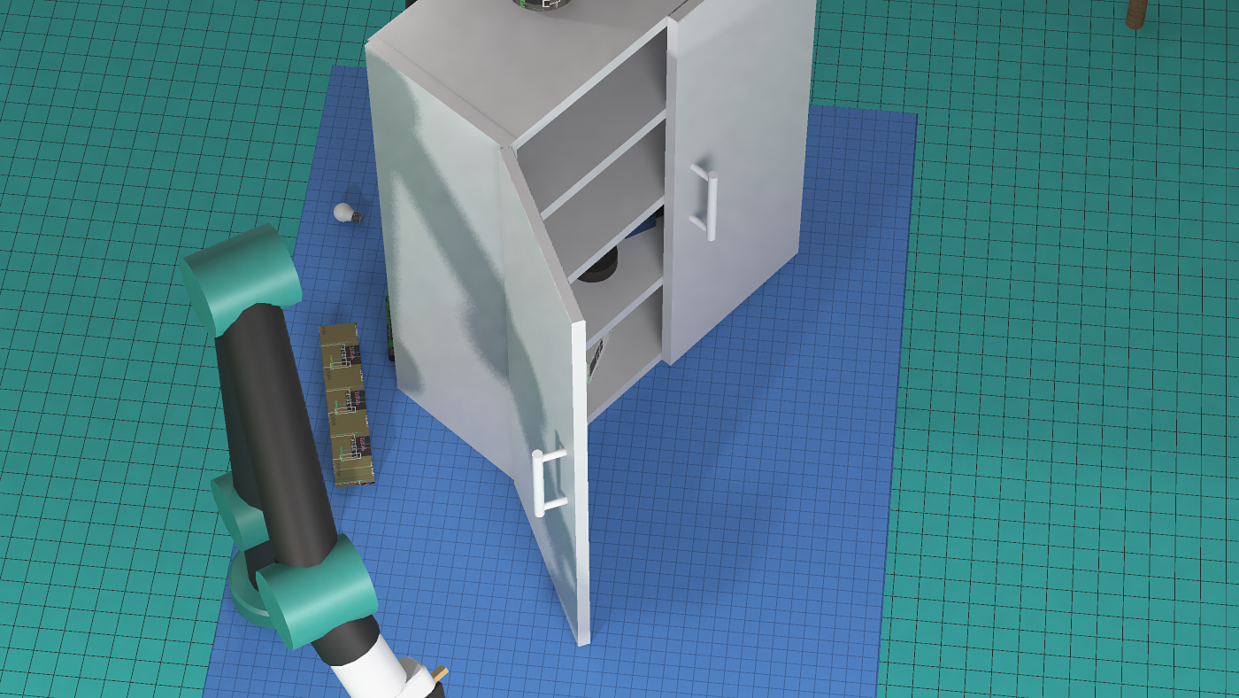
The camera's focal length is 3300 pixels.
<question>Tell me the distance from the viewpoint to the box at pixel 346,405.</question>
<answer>Roughly 3.78 metres from the viewpoint.</answer>
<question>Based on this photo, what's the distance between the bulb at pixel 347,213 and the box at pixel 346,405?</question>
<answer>Looks like 0.29 metres.</answer>
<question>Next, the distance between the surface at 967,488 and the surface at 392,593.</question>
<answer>That's roughly 1.16 metres.</answer>
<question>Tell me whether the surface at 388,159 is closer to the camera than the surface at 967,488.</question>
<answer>Yes.</answer>
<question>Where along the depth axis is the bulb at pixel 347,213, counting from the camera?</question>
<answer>3.96 metres, roughly.</answer>
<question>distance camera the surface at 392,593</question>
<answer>Approximately 3.68 metres.</answer>
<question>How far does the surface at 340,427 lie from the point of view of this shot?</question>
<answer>It's roughly 3.76 metres from the lens.</answer>
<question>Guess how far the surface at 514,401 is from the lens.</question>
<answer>Approximately 3.59 metres.</answer>
